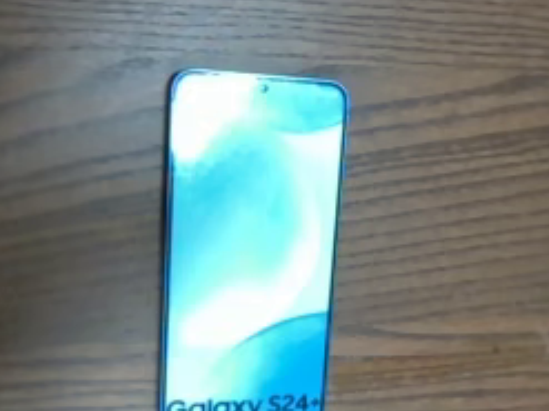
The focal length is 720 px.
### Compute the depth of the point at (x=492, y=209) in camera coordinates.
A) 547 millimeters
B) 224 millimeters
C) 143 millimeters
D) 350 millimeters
D

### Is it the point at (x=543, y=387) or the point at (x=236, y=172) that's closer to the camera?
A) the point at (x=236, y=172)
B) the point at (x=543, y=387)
A

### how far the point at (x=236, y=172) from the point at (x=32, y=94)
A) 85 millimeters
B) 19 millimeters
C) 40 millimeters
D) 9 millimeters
A

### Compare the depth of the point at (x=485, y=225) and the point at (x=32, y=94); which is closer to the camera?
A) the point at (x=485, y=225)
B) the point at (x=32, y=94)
B

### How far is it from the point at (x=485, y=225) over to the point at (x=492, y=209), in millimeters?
8 millimeters.

